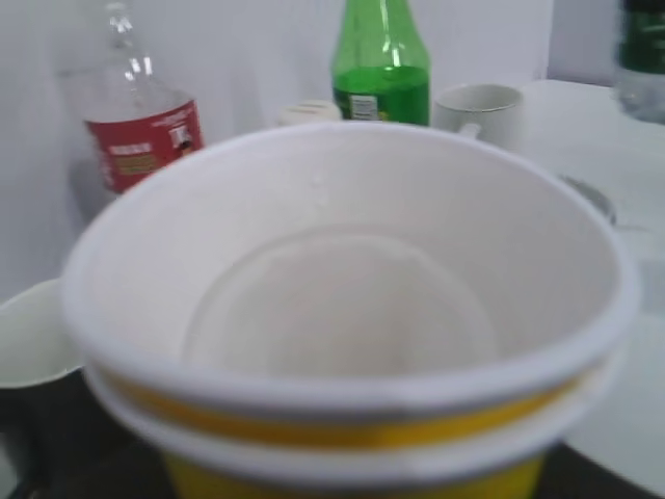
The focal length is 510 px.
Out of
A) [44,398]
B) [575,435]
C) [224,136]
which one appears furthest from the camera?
[224,136]

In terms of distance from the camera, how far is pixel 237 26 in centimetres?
41.8

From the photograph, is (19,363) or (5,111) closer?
(19,363)

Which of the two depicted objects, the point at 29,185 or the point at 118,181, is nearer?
the point at 118,181

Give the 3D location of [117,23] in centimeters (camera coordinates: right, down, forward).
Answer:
(-14.1, -13.7, 33.9)

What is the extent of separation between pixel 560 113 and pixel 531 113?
3.4cm

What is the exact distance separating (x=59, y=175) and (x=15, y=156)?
3.0 cm

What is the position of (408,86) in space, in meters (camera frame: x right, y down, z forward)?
(0.044, -0.083, 0.294)

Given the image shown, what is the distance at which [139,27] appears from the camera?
36.6cm

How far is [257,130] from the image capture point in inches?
18.22

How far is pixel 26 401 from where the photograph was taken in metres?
0.213

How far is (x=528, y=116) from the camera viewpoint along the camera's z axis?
2.108 ft

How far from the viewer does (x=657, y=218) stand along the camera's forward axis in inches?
16.37

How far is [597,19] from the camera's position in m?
0.700

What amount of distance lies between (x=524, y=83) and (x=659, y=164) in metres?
0.296

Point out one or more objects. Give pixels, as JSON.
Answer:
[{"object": "yellow cup", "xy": [343, 312]}]

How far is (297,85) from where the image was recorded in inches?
18.87

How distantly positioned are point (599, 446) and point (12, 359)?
286mm
